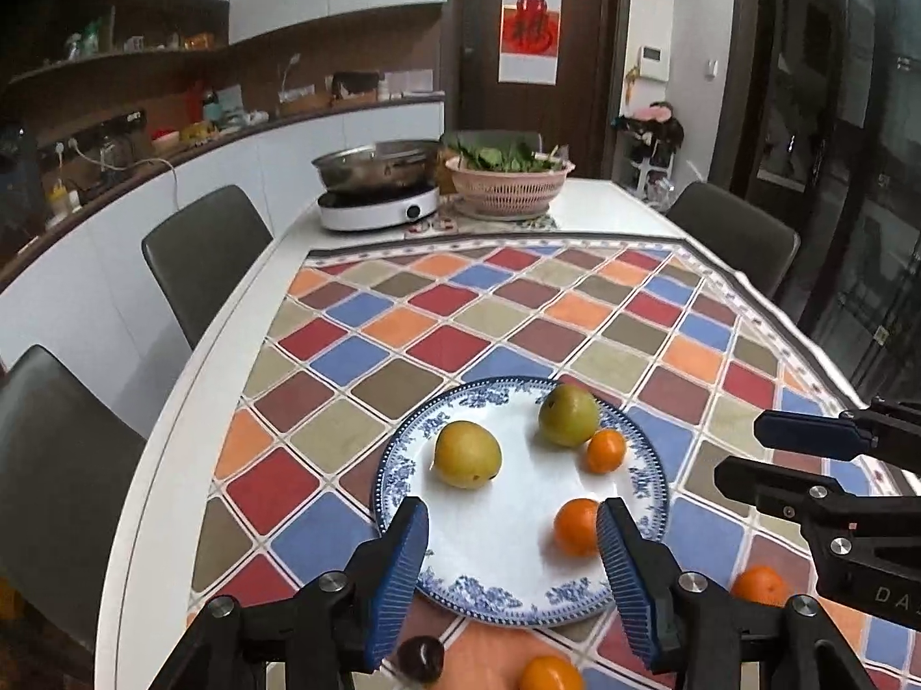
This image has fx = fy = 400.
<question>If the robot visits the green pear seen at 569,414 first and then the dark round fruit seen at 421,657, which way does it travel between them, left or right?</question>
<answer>left</answer>
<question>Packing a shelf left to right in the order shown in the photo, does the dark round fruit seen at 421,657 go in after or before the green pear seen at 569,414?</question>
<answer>before</answer>
